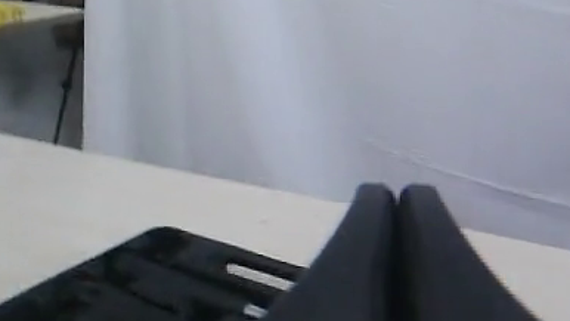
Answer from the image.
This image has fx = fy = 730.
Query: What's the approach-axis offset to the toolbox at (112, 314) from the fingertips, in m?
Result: 0.305 m
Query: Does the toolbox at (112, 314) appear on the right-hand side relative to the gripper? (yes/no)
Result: no
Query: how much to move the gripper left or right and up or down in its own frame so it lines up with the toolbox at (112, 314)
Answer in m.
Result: left: 0.175 m / down: 0.264 m
